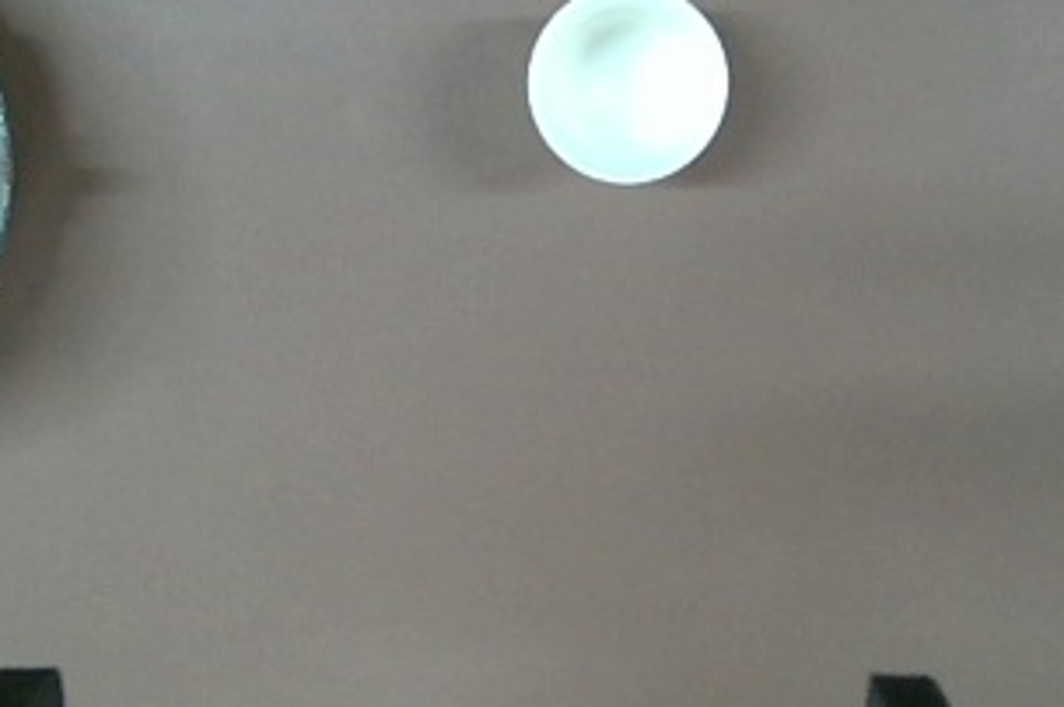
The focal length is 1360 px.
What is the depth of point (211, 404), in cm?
63.1
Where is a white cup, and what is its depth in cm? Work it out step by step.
Position in the image: (628, 64)
Edges: (530, 84), (726, 84)
Span in the image = 726 − 530 = 196 px
Real span ≈ 7.5 cm
Depth = focal length × real span ÷ span in the image = 1360 × 7.5 ÷ 196 = 52.0 cm
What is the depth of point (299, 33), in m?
0.609
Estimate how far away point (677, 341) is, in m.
0.618
